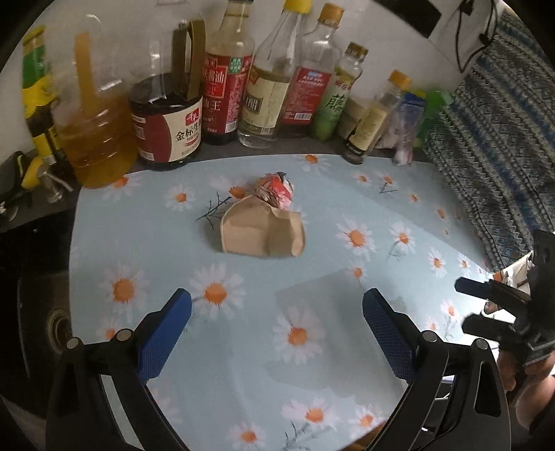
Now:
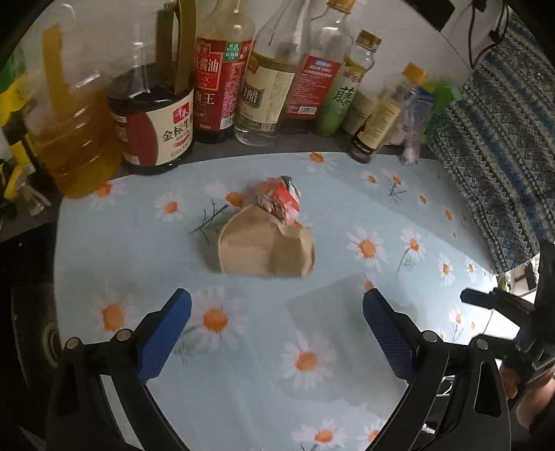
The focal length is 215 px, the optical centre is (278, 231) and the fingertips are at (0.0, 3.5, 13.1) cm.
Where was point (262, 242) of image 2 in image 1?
[259, 223]
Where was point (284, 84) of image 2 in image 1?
[280, 93]
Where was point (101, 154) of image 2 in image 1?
[120, 150]
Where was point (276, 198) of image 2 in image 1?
[271, 189]
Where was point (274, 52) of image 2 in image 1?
[271, 66]
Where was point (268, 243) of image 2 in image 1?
[264, 224]
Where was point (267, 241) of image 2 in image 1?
[262, 222]
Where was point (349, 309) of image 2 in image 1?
[339, 293]
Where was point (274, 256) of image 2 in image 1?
[269, 238]
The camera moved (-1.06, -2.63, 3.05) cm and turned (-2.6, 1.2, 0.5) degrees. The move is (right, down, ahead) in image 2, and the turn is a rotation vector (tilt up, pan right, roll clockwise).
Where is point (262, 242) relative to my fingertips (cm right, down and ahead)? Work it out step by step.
Match in image 1: (259, 223)
Lens distortion: small
Corrected for the turn = (259, 223) rotated by (2.6, -1.2, -0.5) degrees = (254, 213)
Parallax in y = 213 - 242 = -29 px
Pixels from centre = 213 - 231 = -18 px
Depth = (focal length × move down - pixels from centre × move ahead) / parallax = (215 × (-2.63) - (-18) × 3.05) / (-29) = (-565.45 - (-54.9)) / (-29) = -510.55 / (-29) = 17.6 cm
Right of the camera = (x - centre x) × depth / focal length = (262 - 278) × 17.6 / 215 = -1.3 cm
Down from the camera = (y - centre y) × depth / focal length = (242 - 231) × 17.6 / 215 = 0.9 cm
Offset = (right, down, depth) - fingertips = (-1.3, 0.9, 17.6) - (0.0, 3.5, 13.1) = (-1.3, -2.6, 4.5) cm
Would closing now pinch that exact spot? no
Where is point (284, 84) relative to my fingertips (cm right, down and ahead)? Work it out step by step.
Match in image 1: (280, 93)
Lens distortion: too large to triangulate
Depth by eye ≈ 19.9 cm
Right of the camera ≈ 0.6 cm
Down from the camera ≈ -16.4 cm
Offset = (right, down, depth) - fingertips = (0.6, -16.4, 19.9) - (0.0, 3.5, 13.1) = (0.6, -19.9, 6.8) cm
Would closing now pinch that exact spot? no
